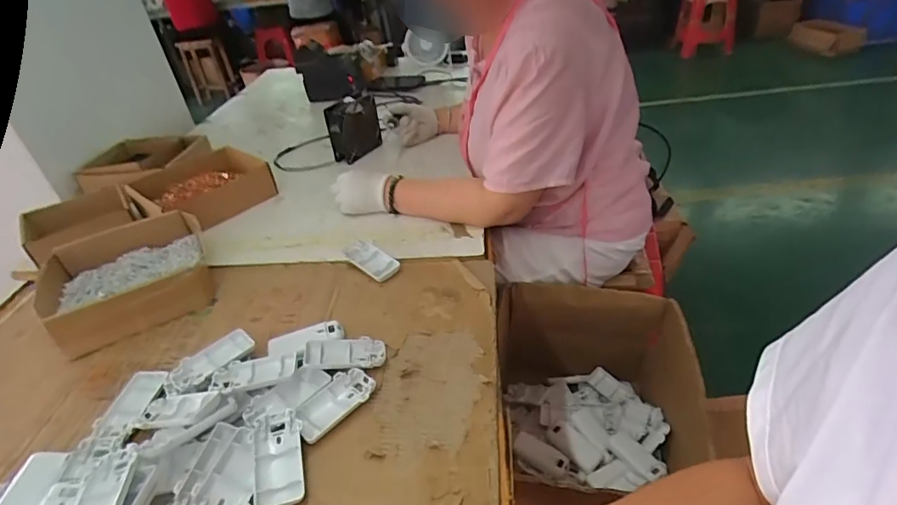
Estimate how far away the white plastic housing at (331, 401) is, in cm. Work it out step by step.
Endpoints: (301, 436), (373, 379)
Real span ≈ 10.2 cm
Span in the image = √((373 − 301)² + (436 − 379)²) = 92 px
Focal length ≈ 490 px
Depth = focal length × real span ÷ span in the image = 490 × 10.2 ÷ 92 = 54.3 cm
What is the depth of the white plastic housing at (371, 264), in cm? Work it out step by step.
Endpoints: (351, 246), (393, 276)
Real span ≈ 8.0 cm
Span in the image = √((393 − 351)² + (276 − 246)²) = 52 px
Depth = focal length × real span ÷ span in the image = 490 × 8.0 ÷ 52 = 75.4 cm
